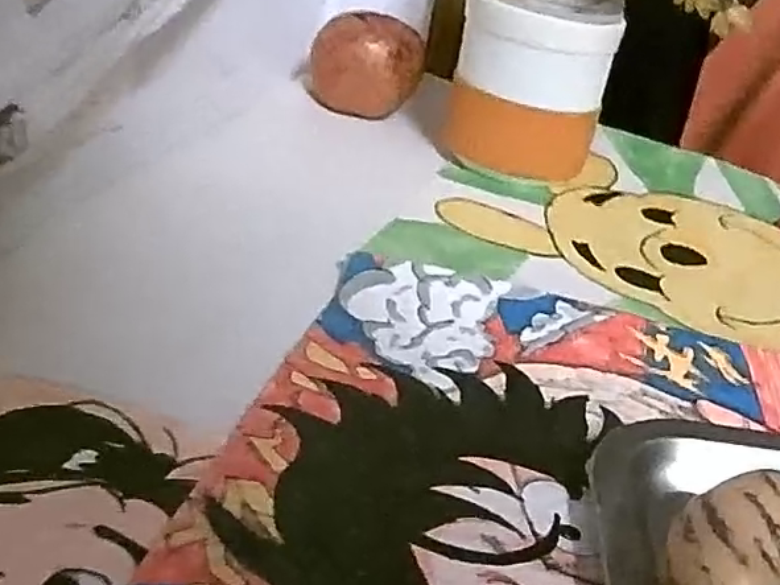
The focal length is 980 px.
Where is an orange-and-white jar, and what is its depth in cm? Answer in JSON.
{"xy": [541, 31], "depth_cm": 45.3}
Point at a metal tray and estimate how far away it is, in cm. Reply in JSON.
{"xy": [644, 472], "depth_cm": 29.8}
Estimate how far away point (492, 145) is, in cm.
49.2
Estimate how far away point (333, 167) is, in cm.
47.9
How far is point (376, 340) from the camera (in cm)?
34.8
